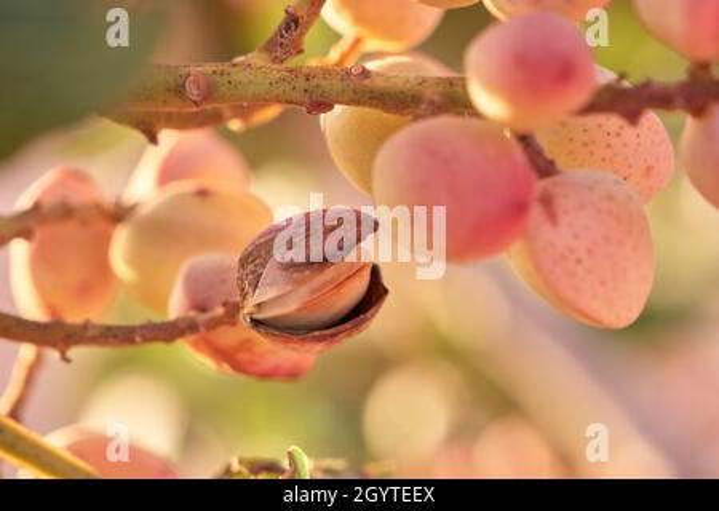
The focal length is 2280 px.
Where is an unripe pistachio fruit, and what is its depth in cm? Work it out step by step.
Pixel: (181, 235)
Edge pixels: (115, 272), (253, 195)
Apparent span = √((253 - 115)² + (272 - 195)²) = 158 px
Real span ≈ 2.1 cm
Distance = focal length × real span / apparent span = 2280 × 2.1 / 158 = 30.3 cm
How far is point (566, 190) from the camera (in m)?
0.21
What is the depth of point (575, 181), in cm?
20.8
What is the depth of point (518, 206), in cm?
19.6
